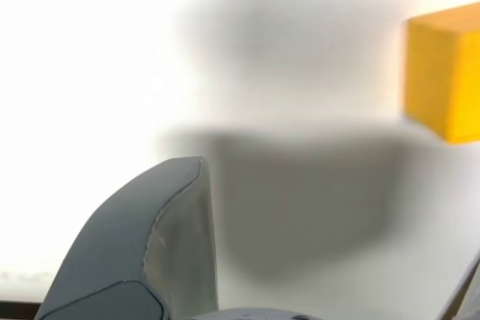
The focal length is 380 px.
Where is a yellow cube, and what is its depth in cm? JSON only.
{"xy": [464, 70], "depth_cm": 12.5}
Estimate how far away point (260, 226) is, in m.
0.209
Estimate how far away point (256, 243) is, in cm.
21.4
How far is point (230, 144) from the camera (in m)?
0.182
